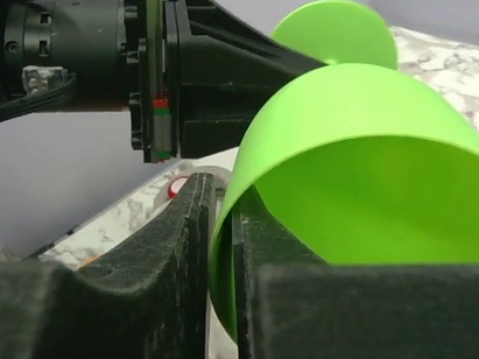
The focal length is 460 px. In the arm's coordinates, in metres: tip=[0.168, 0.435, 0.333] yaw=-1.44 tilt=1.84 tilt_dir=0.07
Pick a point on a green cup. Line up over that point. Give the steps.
Green cup: at (358, 157)
Spot straight below the gripper: below the image
Gap right in the image ≈ 0.047 m
Gap up in the image ≈ 0.019 m
Image right, in the arm's axes = (cos(yaw), sin(yaw)) = (cos(-1.44), sin(-1.44)) = (0.130, -0.991)
Image up, in the arm's axes = (-sin(yaw), cos(yaw)) = (0.991, 0.130)
Move = gap right * image right + gap up * image up = 0.047 * (0.130, -0.991) + 0.019 * (0.991, 0.130) = (0.025, -0.044) m
New position = tip + move = (0.168, 0.435) + (0.025, -0.044) = (0.193, 0.391) m
Distance to move = sqrt(0.025^2 + (-0.044)^2) = 0.051 m
Lined up before moving (within 0.02 m)? 0.051 >= 0.02, so no
